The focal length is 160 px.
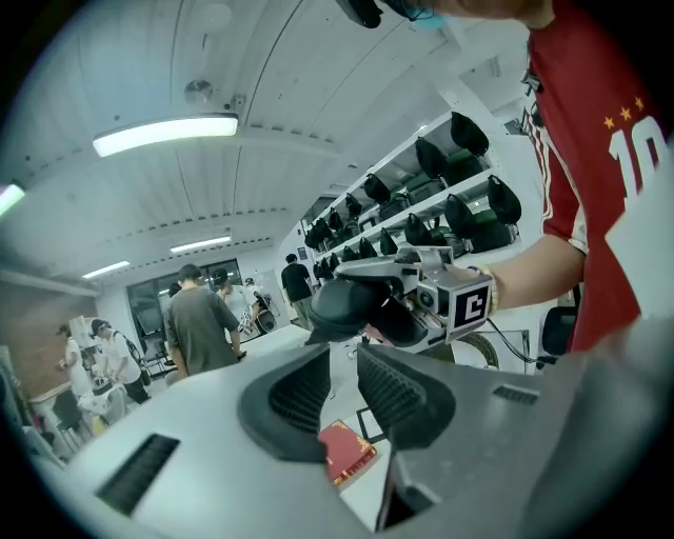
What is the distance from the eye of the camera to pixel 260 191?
2.369 m

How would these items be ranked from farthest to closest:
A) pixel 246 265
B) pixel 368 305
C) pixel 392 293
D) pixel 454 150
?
pixel 246 265 > pixel 454 150 > pixel 392 293 > pixel 368 305

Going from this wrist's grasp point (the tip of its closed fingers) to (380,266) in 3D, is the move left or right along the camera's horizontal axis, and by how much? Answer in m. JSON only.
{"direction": "right", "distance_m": 0.042}

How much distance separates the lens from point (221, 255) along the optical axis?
384.6 cm

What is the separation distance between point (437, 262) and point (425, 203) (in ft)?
2.988

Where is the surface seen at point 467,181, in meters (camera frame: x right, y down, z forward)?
(0.689, -0.471, 0.671)

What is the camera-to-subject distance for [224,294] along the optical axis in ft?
5.063

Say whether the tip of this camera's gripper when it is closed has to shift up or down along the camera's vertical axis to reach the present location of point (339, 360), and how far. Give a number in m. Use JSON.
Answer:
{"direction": "down", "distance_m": 1.255}

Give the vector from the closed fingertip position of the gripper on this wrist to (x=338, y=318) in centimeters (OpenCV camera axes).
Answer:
(-1.0, 0.3, 6.0)

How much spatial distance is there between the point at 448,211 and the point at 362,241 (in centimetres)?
69.8

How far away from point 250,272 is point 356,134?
4.129m

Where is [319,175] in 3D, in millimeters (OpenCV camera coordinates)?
(-348, -1523, 2394)

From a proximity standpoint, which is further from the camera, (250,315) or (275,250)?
(275,250)

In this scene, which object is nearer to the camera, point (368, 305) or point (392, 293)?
point (368, 305)

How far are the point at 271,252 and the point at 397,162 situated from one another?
4.411 m

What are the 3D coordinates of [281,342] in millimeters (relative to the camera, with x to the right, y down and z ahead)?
(-525, 671, 1292)

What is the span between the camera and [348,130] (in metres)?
1.690

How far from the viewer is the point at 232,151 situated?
1.384 meters

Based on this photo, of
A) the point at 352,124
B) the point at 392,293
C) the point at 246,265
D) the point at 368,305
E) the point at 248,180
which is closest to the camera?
the point at 368,305

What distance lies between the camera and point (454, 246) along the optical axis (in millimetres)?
967

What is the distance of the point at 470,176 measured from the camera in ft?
2.467

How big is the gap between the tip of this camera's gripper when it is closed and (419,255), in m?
0.144

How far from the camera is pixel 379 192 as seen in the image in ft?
3.470

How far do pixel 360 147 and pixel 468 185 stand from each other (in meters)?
1.639

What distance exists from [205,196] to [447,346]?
10.795 feet

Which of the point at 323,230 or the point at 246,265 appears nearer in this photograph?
the point at 323,230

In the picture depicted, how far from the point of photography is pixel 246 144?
1226 mm
